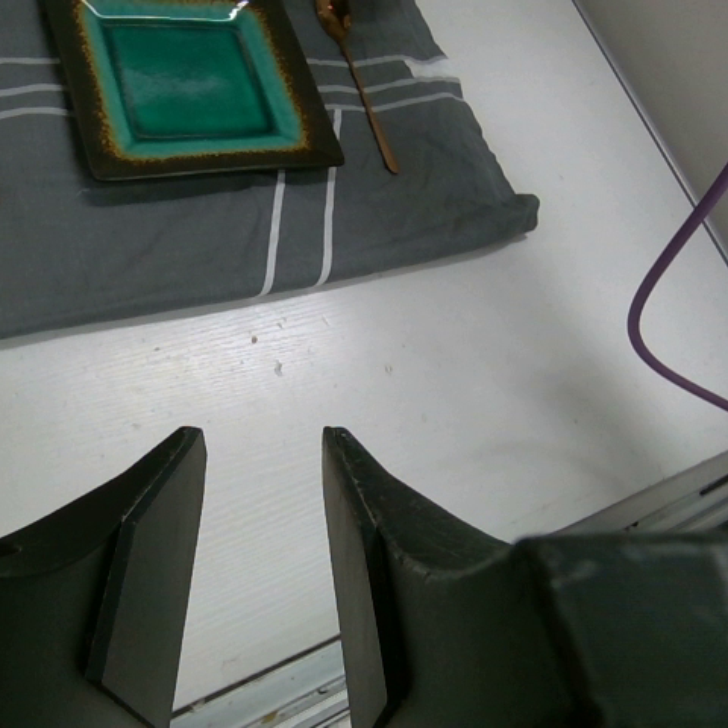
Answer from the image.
The distance between the camera and the teal plate at [190, 87] comes out to 47.9 centimeters.
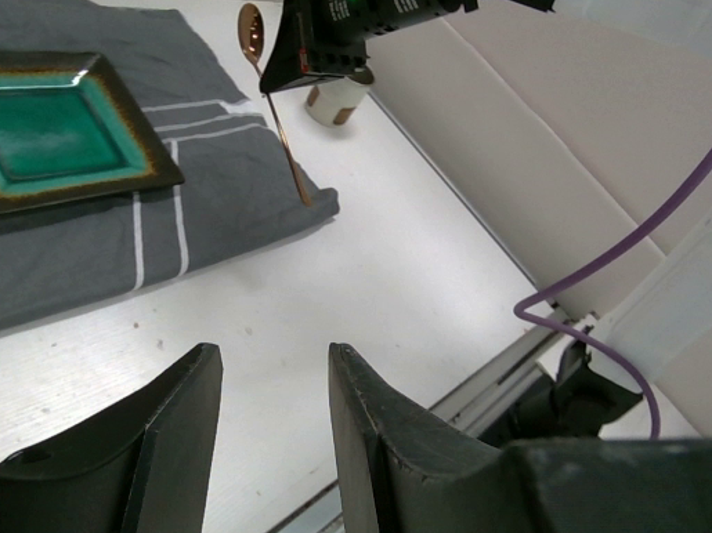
The distance between the camera and the copper spoon at [250, 26] comes out to 47.1 centimeters.
